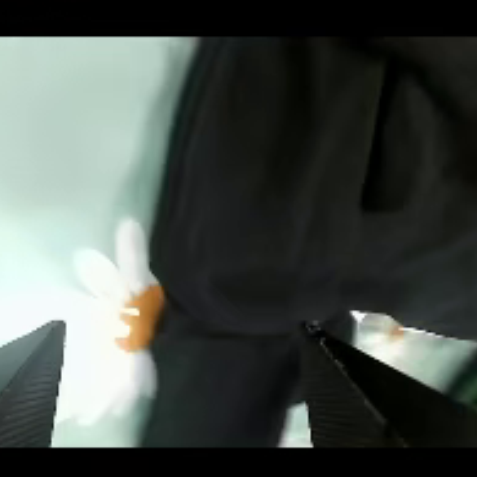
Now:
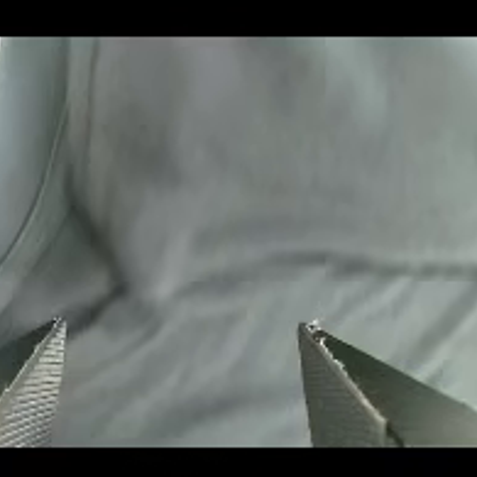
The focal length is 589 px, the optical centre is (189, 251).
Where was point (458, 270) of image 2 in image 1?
out of view
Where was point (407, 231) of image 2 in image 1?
out of view
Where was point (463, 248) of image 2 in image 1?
out of view
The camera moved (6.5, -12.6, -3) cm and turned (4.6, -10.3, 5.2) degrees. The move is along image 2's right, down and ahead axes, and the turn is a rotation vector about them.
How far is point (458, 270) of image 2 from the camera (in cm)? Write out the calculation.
Same point in image 1: out of view, so can't triangulate
Depth by eye ≈ 34.7 cm
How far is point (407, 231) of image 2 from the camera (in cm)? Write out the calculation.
Same point in image 1: out of view, so can't triangulate
Depth by eye ≈ 30.2 cm
